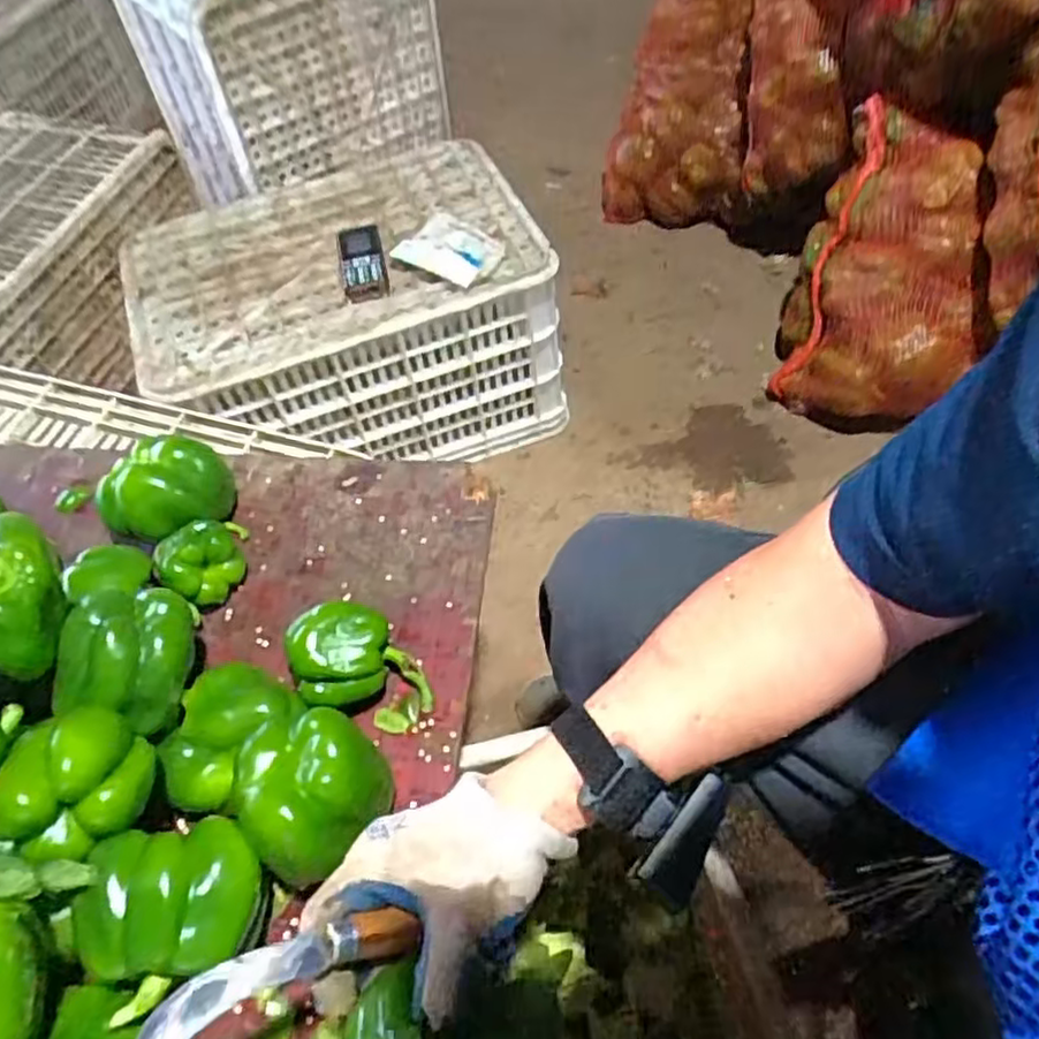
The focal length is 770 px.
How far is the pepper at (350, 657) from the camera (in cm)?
54.1
